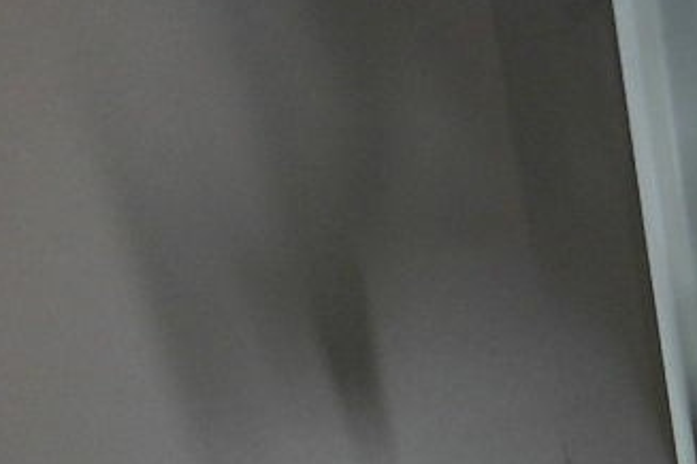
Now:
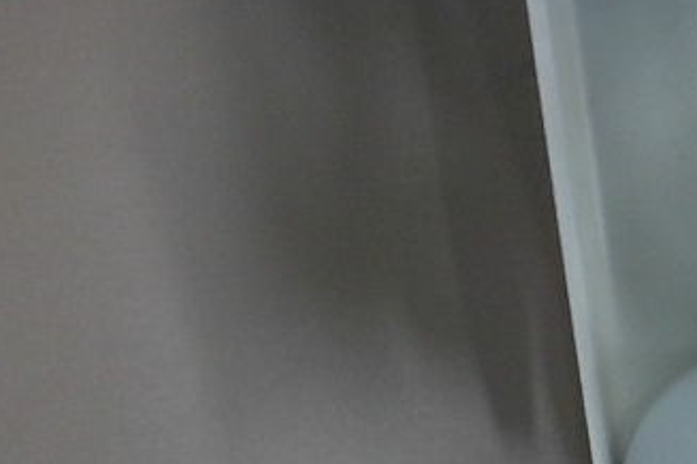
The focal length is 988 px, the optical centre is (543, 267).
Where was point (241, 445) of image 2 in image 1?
[306, 398]
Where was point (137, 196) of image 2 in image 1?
[199, 139]
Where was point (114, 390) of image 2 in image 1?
[175, 341]
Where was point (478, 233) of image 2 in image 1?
[549, 173]
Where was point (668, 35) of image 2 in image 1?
out of view
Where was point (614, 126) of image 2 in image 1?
[691, 59]
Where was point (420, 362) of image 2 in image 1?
[490, 310]
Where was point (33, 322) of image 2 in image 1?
[93, 270]
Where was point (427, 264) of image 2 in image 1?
[496, 207]
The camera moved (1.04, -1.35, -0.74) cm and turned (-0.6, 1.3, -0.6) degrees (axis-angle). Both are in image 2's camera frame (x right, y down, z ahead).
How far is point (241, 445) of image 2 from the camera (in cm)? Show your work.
In image 1: (306, 398)
Lens distortion: small
Without the rotation = (306, 398) rotated by (0.6, -1.3, 0.6) degrees = (281, 386)
Shift in y = 386 - 445 = -59 px
Pixels from centre = 386 - 267 = 119 px
Depth = (focal length * move down - pixels from centre * move ahead) / shift = (988 * (-1.35) - 119 * (-0.74)) / (-59) = (-1333.8 - (-88.06)) / (-59) = -1245.74 / (-59) = 21.1 cm
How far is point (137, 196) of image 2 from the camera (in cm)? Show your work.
In image 1: (199, 139)
Lens distortion: small
Without the rotation = (199, 139) rotated by (0.6, -1.3, 0.6) degrees = (175, 124)
Shift in y = 124 - 196 = -72 px
Pixels from centre = 124 - 267 = -143 px
Depth = (focal length * move down - pixels from centre * move ahead) / shift = (988 * (-1.35) - (-143) * (-0.74)) / (-72) = (-1333.8 - 105.82) / (-72) = -1439.62 / (-72) = 20.0 cm
